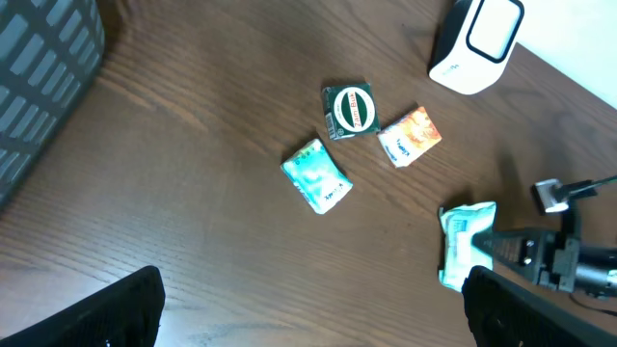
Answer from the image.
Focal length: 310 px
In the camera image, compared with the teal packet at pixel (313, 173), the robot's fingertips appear lower.
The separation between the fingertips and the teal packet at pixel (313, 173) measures 26.7 cm.
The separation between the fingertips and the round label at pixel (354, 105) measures 32.5 cm.
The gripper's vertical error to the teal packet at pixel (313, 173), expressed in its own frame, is 8.6 cm down.
